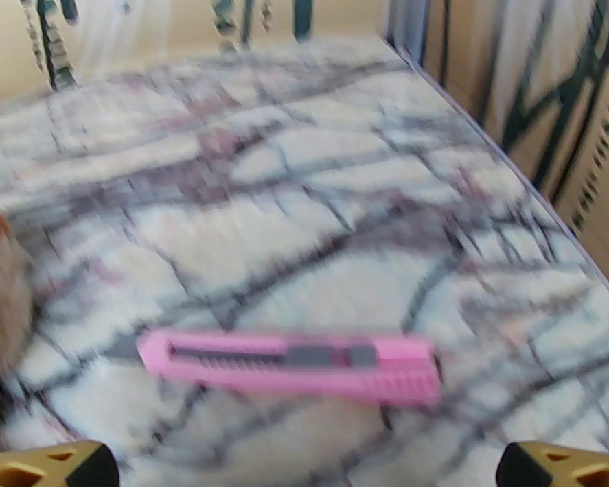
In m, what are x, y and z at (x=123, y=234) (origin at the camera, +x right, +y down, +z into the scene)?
(-0.114, -0.004, 0.274)

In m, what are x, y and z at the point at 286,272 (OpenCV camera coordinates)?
(-0.010, 0.016, 0.257)

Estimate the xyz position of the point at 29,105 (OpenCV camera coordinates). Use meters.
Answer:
(-0.284, -0.136, 0.393)

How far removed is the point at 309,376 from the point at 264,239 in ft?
0.323

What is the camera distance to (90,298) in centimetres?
24.1

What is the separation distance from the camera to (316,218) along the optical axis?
0.933ft

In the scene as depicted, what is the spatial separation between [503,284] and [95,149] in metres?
0.310

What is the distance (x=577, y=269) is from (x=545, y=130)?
0.484 ft

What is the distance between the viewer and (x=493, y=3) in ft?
1.175

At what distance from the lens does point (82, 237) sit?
27.2 centimetres

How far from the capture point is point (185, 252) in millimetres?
266

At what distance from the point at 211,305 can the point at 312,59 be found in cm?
29.7

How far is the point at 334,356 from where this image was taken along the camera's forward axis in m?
0.208

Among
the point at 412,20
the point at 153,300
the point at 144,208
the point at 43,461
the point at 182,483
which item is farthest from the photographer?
the point at 412,20

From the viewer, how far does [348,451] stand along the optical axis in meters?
0.188

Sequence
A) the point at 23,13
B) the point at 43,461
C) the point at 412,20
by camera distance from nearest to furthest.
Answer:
1. the point at 43,461
2. the point at 23,13
3. the point at 412,20

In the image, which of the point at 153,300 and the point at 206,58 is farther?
the point at 206,58

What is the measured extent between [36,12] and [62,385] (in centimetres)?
39.1

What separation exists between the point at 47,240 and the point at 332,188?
0.195m

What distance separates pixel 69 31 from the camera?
40.4 centimetres

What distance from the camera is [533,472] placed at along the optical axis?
74 millimetres

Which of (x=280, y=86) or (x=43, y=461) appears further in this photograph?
(x=280, y=86)

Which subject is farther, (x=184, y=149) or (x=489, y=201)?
(x=184, y=149)
